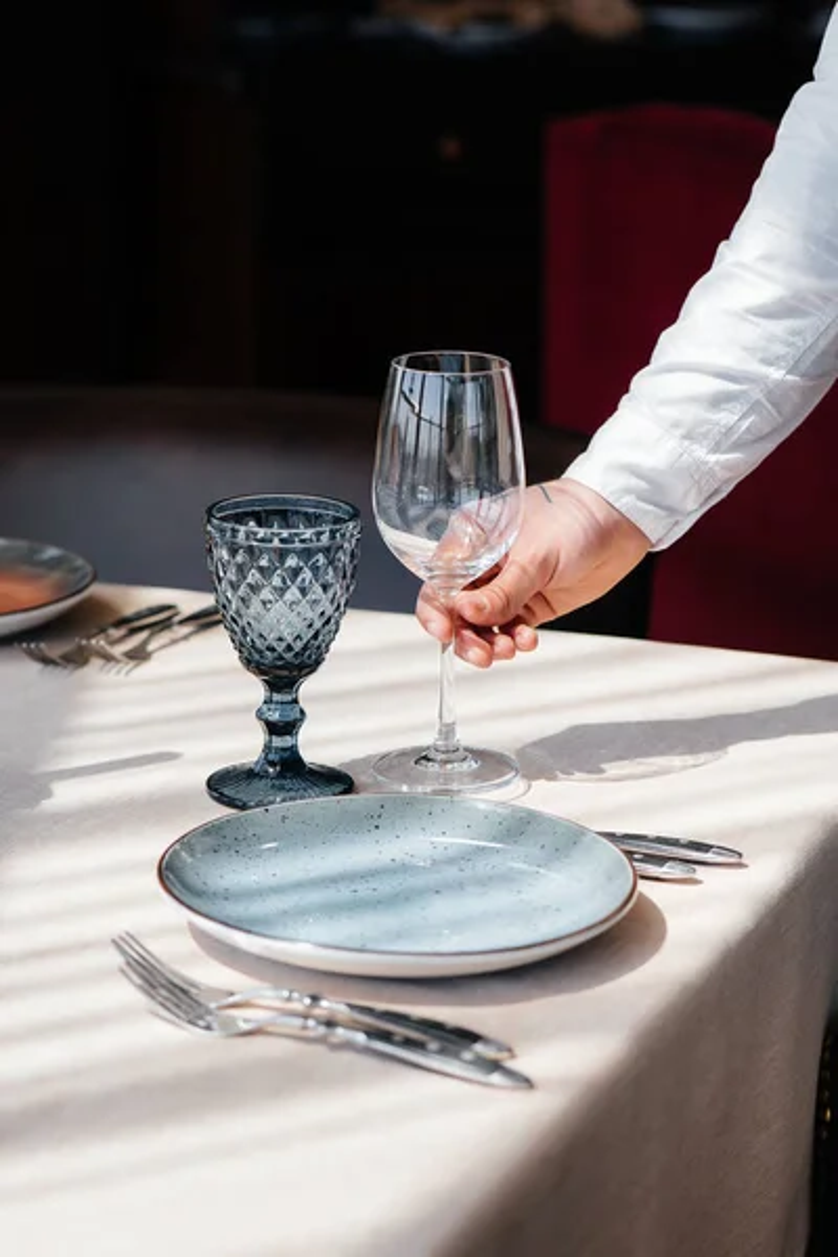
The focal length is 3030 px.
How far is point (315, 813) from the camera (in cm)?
152.9
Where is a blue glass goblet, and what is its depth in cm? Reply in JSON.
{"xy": [281, 627], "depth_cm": 161.4}
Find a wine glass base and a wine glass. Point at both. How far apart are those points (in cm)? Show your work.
Wine glass base: at (445, 774), depth: about 165.8 cm
Wine glass: at (449, 522), depth: about 161.4 cm
Gap in the image plane: about 13.6 cm
Depth gap = 165.8 - 161.4 = 4.4 cm
Total distance = sqrt(gap in the image plane^2 + depth gap^2) = sqrt(13.6^2 + 4.4^2) = 14.3 cm
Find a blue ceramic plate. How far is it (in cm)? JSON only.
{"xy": [397, 883], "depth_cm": 146.5}
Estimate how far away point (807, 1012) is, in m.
1.567
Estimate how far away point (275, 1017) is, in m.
1.331
